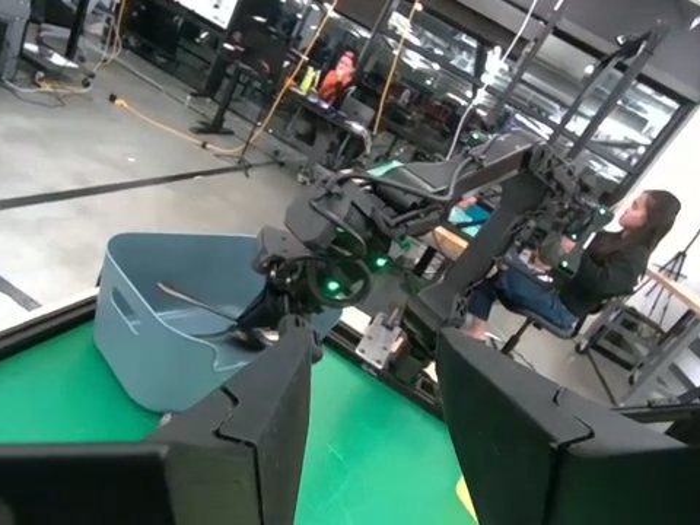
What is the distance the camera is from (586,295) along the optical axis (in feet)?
6.96

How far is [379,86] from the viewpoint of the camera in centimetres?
443.3

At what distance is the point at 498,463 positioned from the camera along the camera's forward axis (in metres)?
0.08

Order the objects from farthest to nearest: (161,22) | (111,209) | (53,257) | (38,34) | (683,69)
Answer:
(161,22) → (683,69) → (38,34) → (111,209) → (53,257)

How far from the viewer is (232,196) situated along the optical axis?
131.28 inches

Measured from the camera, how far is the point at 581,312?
88.14 inches

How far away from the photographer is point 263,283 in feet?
2.25

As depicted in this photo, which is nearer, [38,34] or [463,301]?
[463,301]

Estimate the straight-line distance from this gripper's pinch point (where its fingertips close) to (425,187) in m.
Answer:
0.41

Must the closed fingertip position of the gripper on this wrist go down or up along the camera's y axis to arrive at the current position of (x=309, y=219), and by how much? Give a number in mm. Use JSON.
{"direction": "up", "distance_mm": 62}

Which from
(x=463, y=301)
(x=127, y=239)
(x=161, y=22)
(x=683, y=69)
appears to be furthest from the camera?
(x=161, y=22)

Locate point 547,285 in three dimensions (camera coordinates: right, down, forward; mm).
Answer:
(885, 101, 2150)

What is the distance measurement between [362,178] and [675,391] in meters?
3.83

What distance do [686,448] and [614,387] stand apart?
171.98 inches

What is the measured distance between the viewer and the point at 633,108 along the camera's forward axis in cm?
451.3

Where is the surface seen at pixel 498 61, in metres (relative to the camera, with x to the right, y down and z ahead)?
(1.363, -1.855, 4.416)

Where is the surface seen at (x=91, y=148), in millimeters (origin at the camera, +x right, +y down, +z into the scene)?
(-1616, -715, 2870)

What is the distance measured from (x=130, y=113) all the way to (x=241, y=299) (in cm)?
371.1

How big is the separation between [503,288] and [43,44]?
3.80 m

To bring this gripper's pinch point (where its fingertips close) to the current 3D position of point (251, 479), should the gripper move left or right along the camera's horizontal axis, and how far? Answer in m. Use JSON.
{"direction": "left", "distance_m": 0.018}

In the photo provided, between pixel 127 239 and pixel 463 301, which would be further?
pixel 463 301

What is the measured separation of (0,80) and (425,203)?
352.4 cm

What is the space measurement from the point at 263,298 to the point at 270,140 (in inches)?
176.96

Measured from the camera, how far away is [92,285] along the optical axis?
182.4 cm

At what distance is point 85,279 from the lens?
5.988ft

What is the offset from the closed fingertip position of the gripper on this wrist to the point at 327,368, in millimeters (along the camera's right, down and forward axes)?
(-40, 135, 581)

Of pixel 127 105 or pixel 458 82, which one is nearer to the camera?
pixel 127 105
